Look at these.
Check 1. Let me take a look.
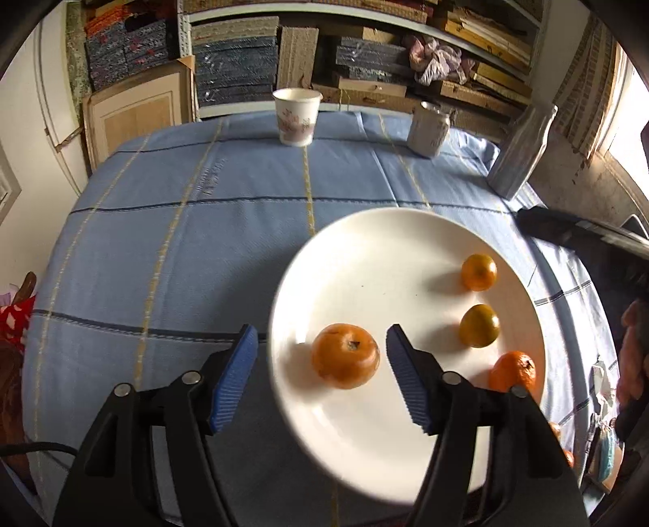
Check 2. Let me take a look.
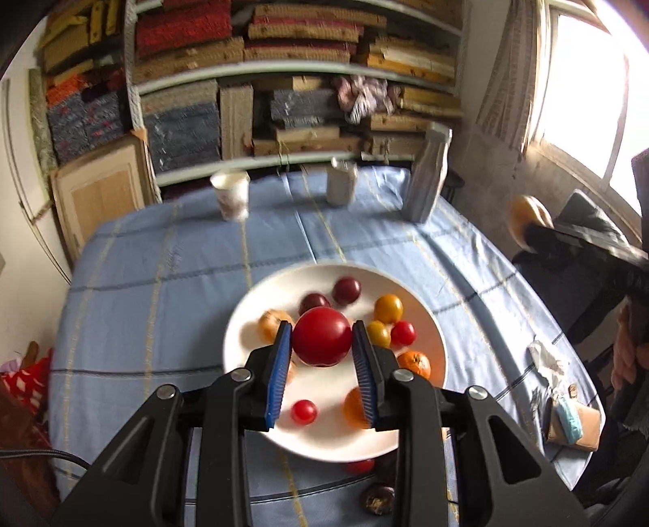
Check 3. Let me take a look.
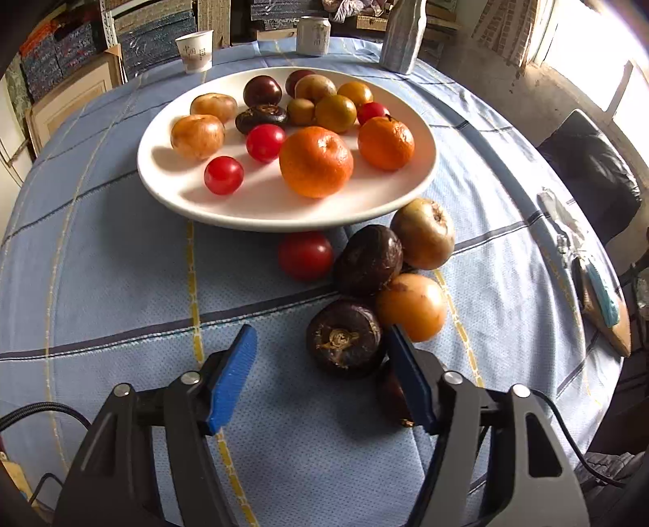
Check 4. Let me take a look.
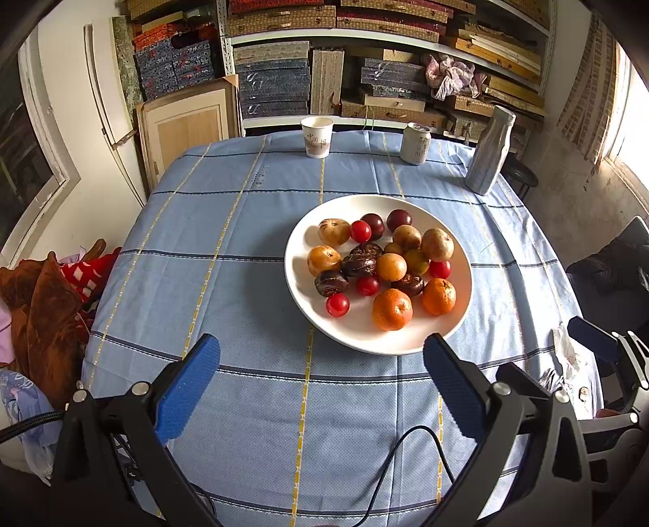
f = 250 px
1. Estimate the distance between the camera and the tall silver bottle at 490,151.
393 mm.
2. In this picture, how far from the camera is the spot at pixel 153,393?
62 mm.
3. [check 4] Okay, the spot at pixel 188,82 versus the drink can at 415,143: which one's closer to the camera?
The drink can at 415,143.
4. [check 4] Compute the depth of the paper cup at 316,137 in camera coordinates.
487 mm.
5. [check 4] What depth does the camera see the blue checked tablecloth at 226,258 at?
358 mm.
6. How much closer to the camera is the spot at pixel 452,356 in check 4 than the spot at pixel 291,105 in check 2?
983 mm.
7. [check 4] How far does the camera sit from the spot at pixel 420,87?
1016 mm.
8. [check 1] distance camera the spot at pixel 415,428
146 mm.
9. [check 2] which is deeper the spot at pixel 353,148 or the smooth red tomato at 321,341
The spot at pixel 353,148.
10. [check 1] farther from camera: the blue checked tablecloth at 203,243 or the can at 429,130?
The can.
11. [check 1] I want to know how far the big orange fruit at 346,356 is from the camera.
140 mm.
